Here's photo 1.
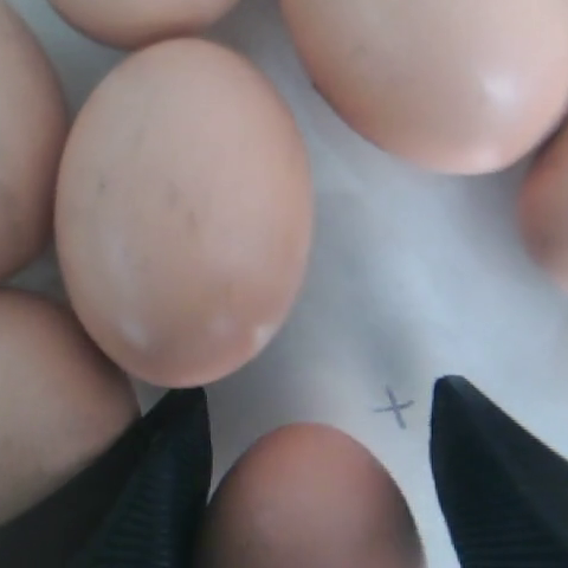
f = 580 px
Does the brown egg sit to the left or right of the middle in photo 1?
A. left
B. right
A
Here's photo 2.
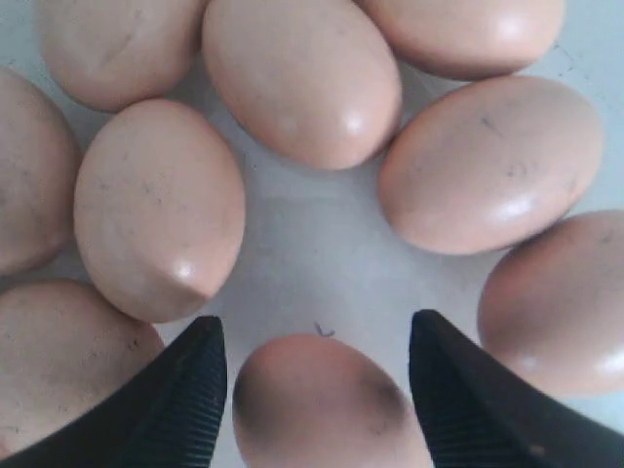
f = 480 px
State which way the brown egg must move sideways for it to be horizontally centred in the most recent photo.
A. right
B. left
B
